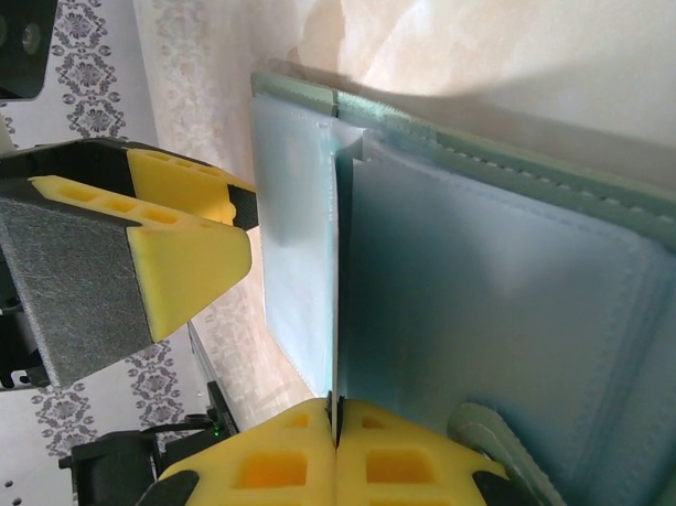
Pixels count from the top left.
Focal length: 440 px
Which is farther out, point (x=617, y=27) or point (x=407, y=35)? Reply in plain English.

Point (x=407, y=35).

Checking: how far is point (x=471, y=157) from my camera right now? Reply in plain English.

The depth is 75 mm.

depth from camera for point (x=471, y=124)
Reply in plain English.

Estimated at 75 mm.

